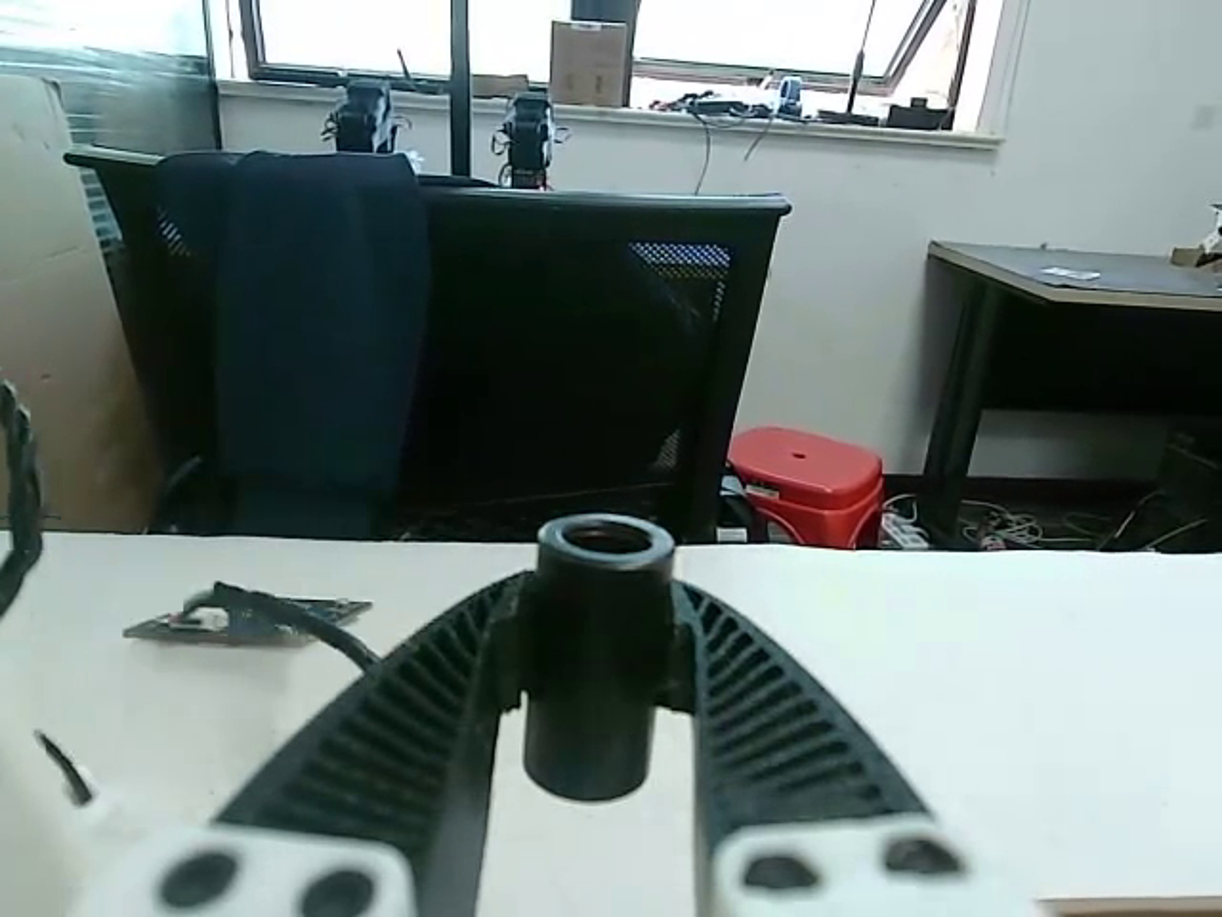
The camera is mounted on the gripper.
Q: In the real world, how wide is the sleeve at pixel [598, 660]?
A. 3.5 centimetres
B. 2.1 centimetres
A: B.
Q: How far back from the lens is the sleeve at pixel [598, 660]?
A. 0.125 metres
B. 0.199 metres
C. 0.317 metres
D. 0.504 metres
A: A.
